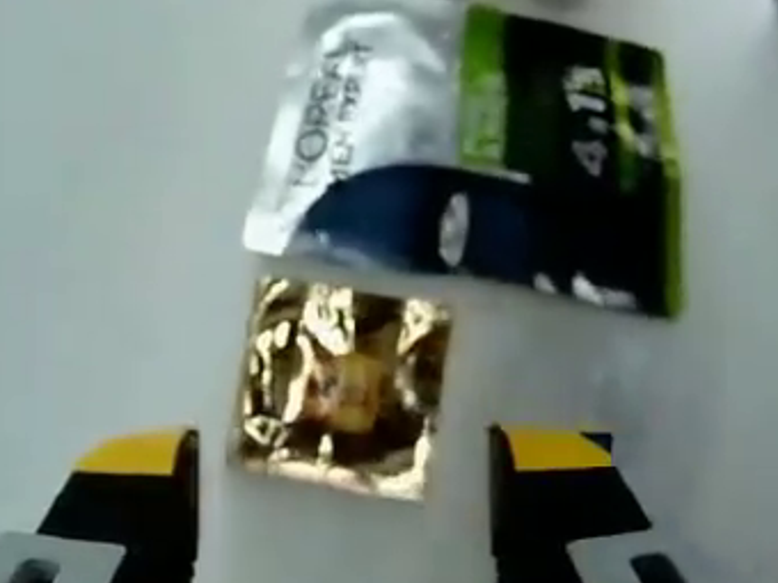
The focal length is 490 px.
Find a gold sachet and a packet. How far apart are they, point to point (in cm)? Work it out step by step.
Gold sachet: pixel (344, 364), depth ≈ 14.8 cm
Packet: pixel (488, 142), depth ≈ 16.4 cm
Offset in the image plane ≈ 8.9 cm
Depth offset = 16.4 − 14.8 = 1.6 cm
Straight-line distance = √(offset in the image plane² + depth offset²) = √(8.9² + 1.6²) = 9.0 cm
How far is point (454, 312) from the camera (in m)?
0.151
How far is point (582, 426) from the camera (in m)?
0.136
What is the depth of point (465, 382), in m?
0.144
